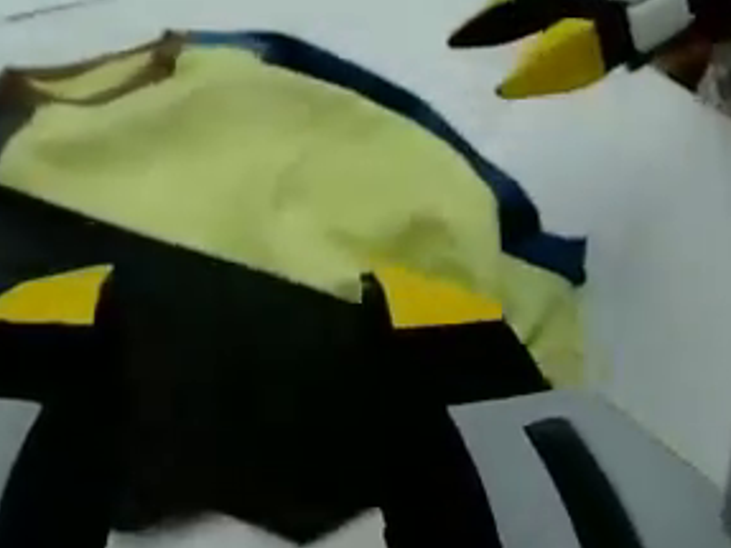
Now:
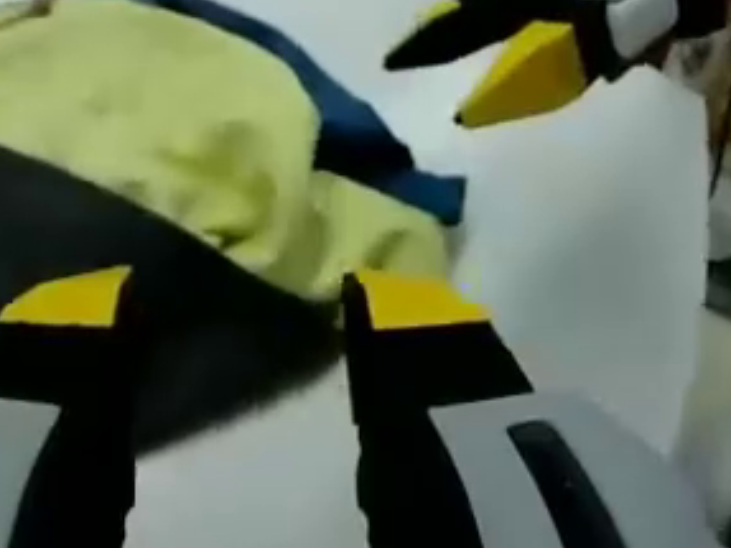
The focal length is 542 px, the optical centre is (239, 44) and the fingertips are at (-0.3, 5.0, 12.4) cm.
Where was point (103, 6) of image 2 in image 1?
[229, 63]
